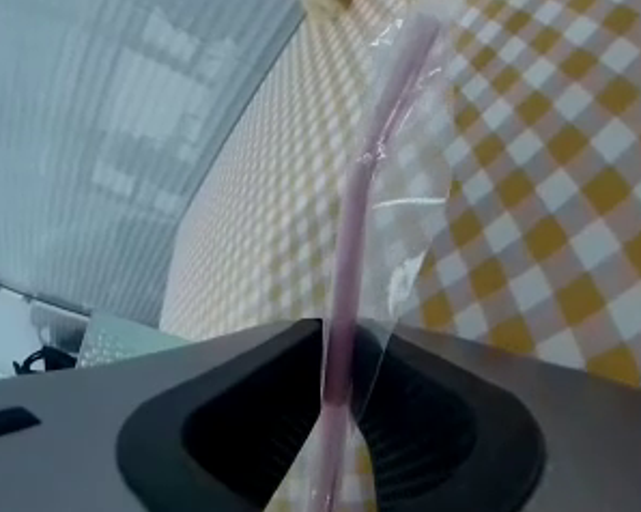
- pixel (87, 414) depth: 0.05 metres.
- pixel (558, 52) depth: 0.08 metres.
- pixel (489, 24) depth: 0.11 metres.
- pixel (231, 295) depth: 0.28 metres.
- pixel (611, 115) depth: 0.07 metres.
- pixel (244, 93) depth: 0.48 metres.
